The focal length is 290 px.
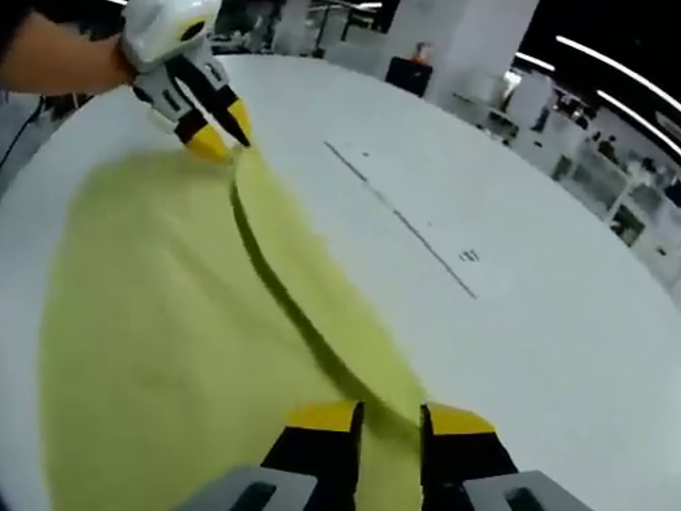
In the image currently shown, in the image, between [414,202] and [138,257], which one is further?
[414,202]

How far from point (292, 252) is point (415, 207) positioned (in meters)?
0.150

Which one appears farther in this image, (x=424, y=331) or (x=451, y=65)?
(x=451, y=65)

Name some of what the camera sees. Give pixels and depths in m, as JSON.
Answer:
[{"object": "long white strip", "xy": [412, 231], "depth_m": 0.252}, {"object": "garment", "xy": [165, 342], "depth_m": 0.129}]

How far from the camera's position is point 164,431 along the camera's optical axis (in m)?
0.094

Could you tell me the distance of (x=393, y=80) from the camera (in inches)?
89.58

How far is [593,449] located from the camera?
10.5 centimetres

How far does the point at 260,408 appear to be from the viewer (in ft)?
0.379

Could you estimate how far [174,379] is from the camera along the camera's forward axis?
0.379ft

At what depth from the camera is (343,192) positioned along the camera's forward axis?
28.1 cm

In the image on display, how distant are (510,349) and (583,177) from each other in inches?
77.07

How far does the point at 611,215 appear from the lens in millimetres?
1188

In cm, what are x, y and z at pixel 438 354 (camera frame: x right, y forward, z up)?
(5.9, 16.0, -6.1)

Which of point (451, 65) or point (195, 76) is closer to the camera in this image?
point (195, 76)

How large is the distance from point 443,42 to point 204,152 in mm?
2786

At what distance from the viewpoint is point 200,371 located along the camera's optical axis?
123 mm

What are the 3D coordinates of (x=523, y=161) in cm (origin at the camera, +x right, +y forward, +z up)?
(48.5, 63.2, 26.5)

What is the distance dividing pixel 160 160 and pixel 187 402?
0.265 m
